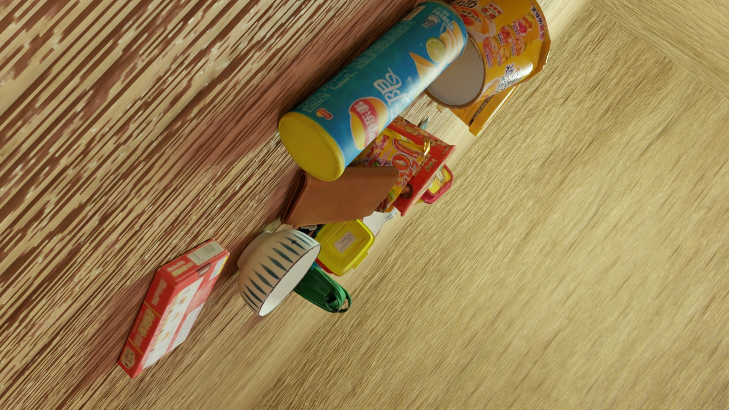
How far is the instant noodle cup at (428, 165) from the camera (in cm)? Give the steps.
Opposite edges: (451, 144), (400, 215)
True span ≈ 13.6 cm
Span in the image = √((451 - 400)² + (215 - 144)²) = 87 px
Focal length ≈ 520 px
Distance from the camera = focal length · true span / span in the image = 520 · 13.6 / 87 = 81.3 cm
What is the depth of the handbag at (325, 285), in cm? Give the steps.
Opposite edges: (304, 276), (347, 310)
True span ≈ 11.8 cm
Span in the image = √((347 - 304)² + (310 - 276)²) = 55 px
Distance from the camera = focal length · true span / span in the image = 520 · 11.8 / 55 = 111.6 cm
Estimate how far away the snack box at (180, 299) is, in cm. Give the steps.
Opposite edges: (204, 242), (133, 377)
True span ≈ 15.3 cm
Span in the image = √((204 - 133)² + (377 - 242)²) = 153 px
Distance from the camera = focal length · true span / span in the image = 520 · 15.3 / 153 = 52.0 cm
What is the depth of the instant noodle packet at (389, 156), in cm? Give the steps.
Opposite edges: (429, 140), (375, 210)
True span ≈ 12.1 cm
Span in the image = √((429 - 375)² + (210 - 140)²) = 88 px
Distance from the camera = focal length · true span / span in the image = 520 · 12.1 / 88 = 71.5 cm
